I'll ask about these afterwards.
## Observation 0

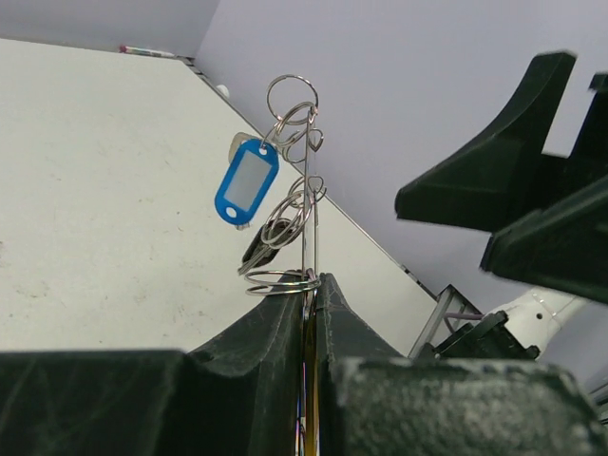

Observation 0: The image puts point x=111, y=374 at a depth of 33 mm.
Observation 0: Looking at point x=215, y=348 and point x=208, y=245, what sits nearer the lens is point x=215, y=348.
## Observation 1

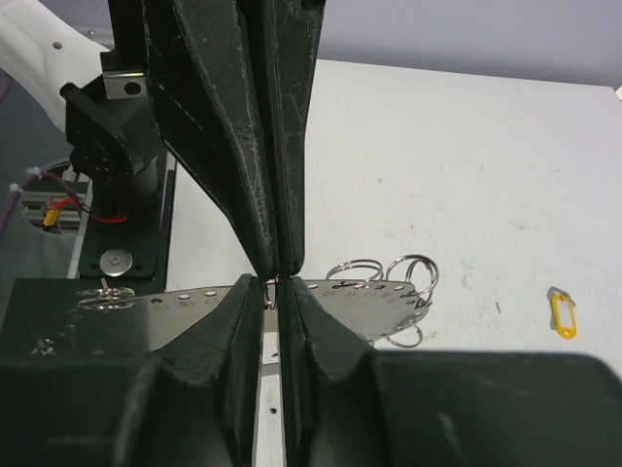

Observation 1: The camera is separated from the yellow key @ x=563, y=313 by 476 mm.
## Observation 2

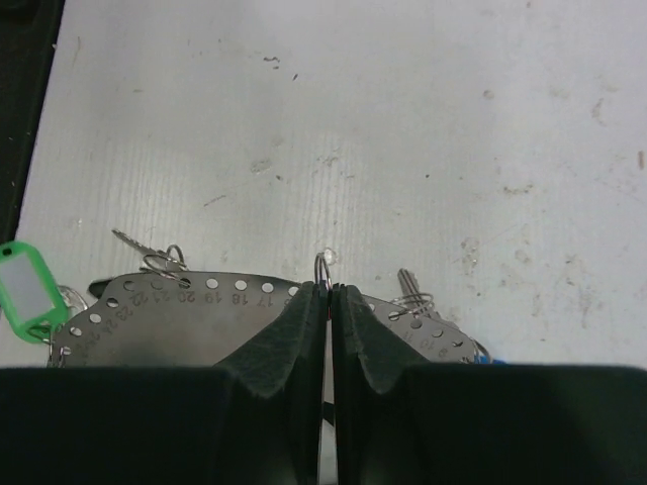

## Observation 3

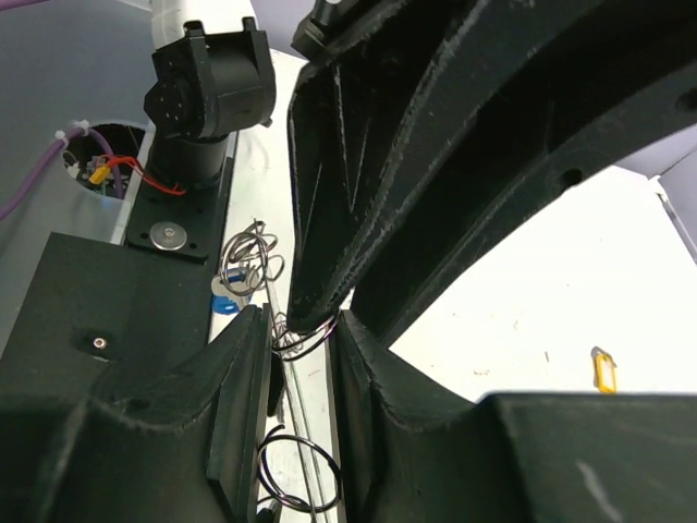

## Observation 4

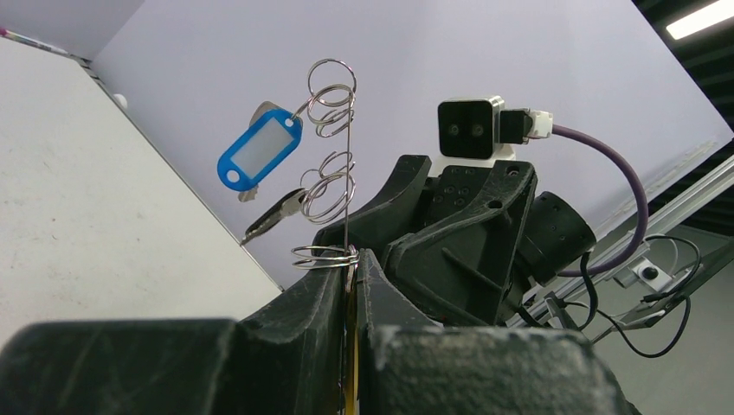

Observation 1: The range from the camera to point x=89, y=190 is 420 mm.
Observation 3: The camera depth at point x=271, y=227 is 448 mm.
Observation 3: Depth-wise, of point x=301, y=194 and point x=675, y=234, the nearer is point x=301, y=194.
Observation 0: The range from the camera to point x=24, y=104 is 517 mm.
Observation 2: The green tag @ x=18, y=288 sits 198 mm from the camera.
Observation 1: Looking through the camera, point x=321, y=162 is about 519 mm away.
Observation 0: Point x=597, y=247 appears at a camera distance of 128 mm.
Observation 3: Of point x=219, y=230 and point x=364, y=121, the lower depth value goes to point x=364, y=121.
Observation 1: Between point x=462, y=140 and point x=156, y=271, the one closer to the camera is point x=156, y=271.
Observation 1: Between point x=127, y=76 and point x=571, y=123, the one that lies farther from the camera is point x=571, y=123.
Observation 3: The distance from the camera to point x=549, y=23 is 102 mm.
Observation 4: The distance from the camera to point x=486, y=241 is 209 mm.
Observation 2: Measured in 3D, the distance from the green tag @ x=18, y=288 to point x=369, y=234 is 165 mm.
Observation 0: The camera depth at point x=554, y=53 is 204 mm.
